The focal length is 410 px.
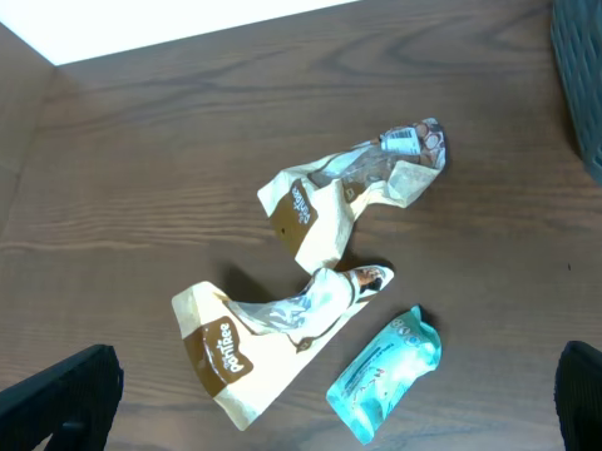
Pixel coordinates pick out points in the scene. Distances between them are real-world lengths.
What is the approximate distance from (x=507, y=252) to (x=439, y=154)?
0.12 metres

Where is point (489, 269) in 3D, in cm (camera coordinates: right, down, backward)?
(18.6, 4.4, -39.5)

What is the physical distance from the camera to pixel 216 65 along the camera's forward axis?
0.61m

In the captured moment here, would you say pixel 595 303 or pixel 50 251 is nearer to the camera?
pixel 595 303

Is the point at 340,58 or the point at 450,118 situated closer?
the point at 450,118

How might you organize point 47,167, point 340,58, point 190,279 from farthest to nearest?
point 47,167
point 340,58
point 190,279

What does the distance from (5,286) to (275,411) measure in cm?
45.8

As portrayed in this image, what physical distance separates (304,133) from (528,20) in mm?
297

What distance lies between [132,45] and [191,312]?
0.50 metres

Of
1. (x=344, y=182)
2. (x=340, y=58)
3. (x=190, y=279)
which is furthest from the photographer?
(x=340, y=58)

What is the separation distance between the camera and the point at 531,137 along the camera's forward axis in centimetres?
42.4

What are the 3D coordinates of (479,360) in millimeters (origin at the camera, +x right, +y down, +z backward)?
(167, 126, -373)

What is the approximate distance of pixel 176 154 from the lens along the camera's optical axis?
58.0 centimetres

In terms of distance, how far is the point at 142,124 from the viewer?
0.62 meters

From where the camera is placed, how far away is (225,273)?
491 millimetres

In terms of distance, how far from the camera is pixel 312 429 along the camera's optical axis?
1.316 ft

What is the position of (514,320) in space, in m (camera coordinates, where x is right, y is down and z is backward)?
(0.200, 0.089, -0.374)

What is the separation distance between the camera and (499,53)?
468 millimetres

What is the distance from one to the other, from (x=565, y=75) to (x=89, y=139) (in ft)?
2.13

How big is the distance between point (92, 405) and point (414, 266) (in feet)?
1.22

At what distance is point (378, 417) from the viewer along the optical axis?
34.8 cm

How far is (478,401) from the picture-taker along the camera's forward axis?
1.190 ft
